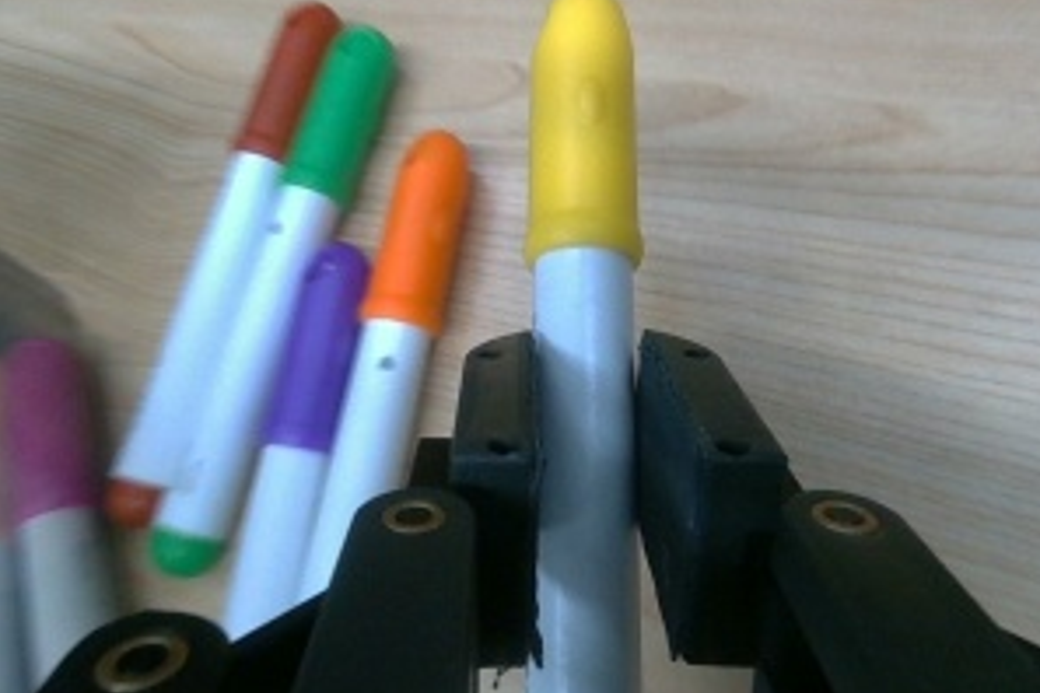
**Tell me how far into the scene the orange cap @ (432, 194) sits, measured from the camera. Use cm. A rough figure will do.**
About 17cm from the camera.

